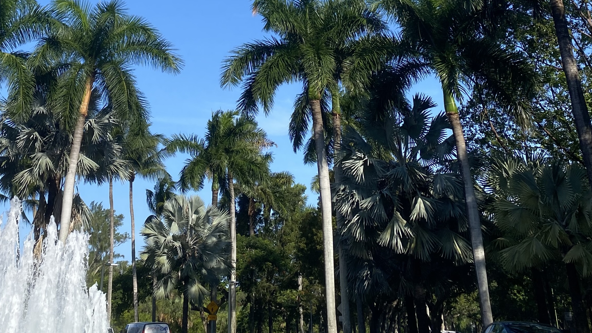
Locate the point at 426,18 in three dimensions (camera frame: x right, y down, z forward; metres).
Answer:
(4.63, -5.23, 19.88)

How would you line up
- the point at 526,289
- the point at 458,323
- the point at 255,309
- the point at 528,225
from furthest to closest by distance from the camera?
the point at 458,323 > the point at 255,309 > the point at 526,289 > the point at 528,225

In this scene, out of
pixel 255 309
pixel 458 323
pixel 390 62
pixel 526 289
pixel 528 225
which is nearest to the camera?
pixel 528 225

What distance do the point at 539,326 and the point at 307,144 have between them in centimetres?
2077

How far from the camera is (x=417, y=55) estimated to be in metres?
21.1

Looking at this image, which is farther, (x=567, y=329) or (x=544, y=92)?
(x=567, y=329)

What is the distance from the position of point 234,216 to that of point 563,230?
23300 millimetres

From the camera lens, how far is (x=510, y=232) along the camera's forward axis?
20.3 meters

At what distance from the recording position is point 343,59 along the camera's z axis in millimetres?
24367

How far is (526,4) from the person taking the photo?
20.3 m

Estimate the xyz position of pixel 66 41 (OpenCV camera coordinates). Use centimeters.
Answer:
(-961, -522, 2279)

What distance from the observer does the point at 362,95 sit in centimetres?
2397

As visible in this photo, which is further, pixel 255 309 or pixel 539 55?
pixel 255 309

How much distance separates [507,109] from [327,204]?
7.85 m

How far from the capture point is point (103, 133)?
27.0 meters

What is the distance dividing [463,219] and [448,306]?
21.6m

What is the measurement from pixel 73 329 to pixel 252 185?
1062 inches

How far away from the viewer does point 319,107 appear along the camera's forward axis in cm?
2346

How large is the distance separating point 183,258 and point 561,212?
22.7 meters

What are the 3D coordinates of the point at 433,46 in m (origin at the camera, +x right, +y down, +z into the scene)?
(4.88, -4.29, 19.98)

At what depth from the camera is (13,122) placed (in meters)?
26.4

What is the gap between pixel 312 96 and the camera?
23037 millimetres
